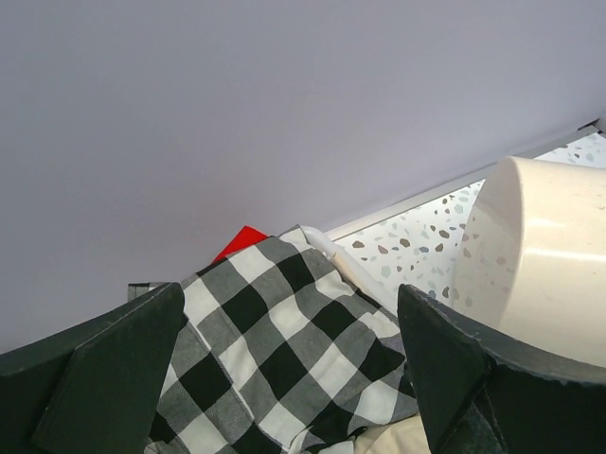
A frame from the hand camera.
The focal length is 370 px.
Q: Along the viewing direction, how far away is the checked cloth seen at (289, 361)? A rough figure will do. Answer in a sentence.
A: The checked cloth sits 38 cm from the camera.
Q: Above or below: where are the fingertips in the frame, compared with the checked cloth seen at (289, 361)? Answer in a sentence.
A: In the frame, the fingertips are above the checked cloth seen at (289, 361).
